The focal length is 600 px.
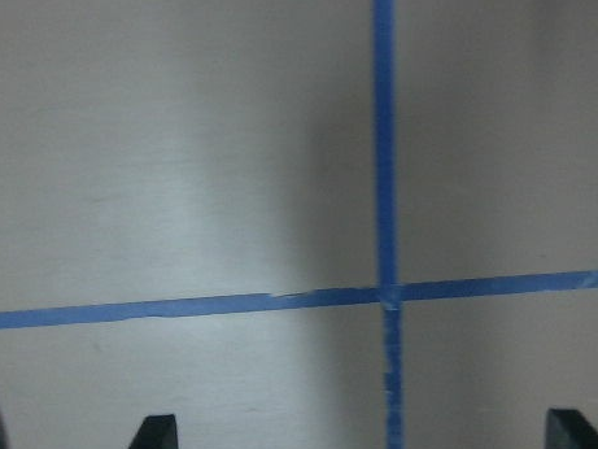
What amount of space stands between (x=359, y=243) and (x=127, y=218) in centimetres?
12.1

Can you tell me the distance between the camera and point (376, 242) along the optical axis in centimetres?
31.3

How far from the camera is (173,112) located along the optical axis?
29.8cm

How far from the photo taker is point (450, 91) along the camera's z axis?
29.0 cm

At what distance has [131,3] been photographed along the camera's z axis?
0.935 feet

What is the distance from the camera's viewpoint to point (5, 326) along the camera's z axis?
13.16 inches

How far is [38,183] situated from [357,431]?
21.9 cm

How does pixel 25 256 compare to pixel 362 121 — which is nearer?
pixel 362 121

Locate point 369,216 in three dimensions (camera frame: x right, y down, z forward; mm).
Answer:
(36, -4, 309)

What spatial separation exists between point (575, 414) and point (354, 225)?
180 millimetres

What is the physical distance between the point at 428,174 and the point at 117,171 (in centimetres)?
15.8

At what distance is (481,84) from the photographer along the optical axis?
28.9 cm

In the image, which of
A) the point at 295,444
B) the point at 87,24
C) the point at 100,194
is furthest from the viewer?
the point at 295,444

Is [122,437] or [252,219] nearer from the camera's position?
[252,219]

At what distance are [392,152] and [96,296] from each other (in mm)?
175

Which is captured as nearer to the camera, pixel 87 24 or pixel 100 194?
pixel 87 24

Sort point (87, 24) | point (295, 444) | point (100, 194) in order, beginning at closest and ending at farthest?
point (87, 24)
point (100, 194)
point (295, 444)

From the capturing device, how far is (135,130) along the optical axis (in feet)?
0.989

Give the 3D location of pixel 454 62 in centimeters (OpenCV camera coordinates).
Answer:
(7.5, -7.8, 28.6)

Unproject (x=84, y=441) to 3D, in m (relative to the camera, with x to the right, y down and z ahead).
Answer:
(-0.123, 0.125, 0.352)

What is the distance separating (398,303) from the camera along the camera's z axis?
32.1cm

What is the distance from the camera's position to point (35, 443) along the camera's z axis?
1.160ft

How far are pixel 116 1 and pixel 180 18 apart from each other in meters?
0.032
